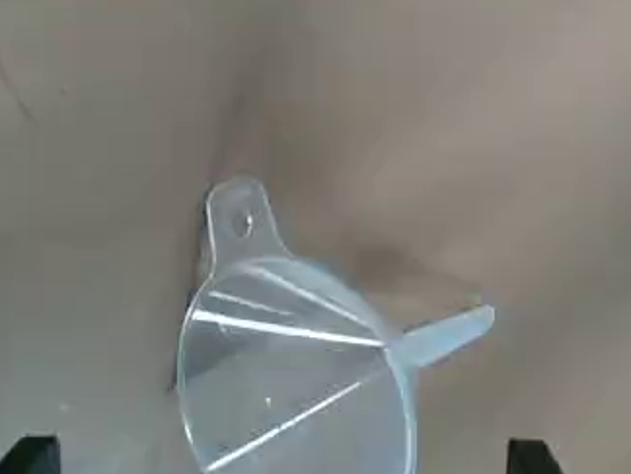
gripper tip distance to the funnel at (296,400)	9.1 cm
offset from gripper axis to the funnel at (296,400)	left: 0.4 cm and down: 2.4 cm
